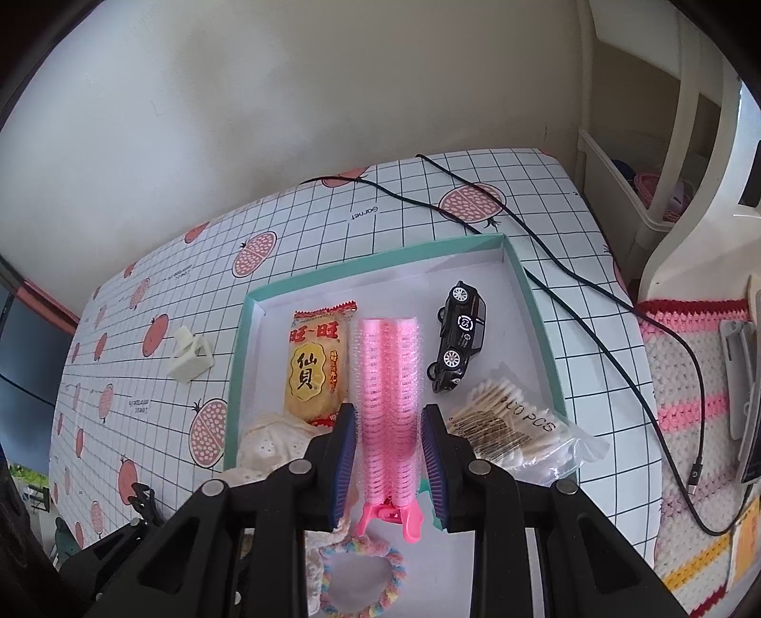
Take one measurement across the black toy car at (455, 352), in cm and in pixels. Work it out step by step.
Real size ≈ 6.8 cm
Edge pixels: (448, 390), (468, 285)
Size in pixels = √((468 − 448)² + (390 − 285)²) = 107 px
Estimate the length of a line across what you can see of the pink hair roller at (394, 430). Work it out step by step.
Real size ≈ 2.3 cm
Edge pixels: (360, 430), (418, 430)
Size in pixels = 418 − 360 = 58 px
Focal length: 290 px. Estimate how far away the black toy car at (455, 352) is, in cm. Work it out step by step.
Distance from the camera = focal length × real size / size in pixels = 290 × 6.8 / 107 = 18.4 cm
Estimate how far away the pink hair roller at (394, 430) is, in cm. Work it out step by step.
Distance from the camera = focal length × real size / size in pixels = 290 × 2.3 / 58 = 11.5 cm
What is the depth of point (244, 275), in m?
0.312
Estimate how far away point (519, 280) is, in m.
0.192
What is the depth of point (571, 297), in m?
0.195
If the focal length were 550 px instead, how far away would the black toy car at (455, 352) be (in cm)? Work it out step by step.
Distance from the camera = focal length × real size / size in pixels = 550 × 6.8 / 107 = 35.0 cm
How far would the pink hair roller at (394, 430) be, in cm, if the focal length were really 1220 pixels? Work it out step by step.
Distance from the camera = focal length × real size / size in pixels = 1220 × 2.3 / 58 = 48.4 cm
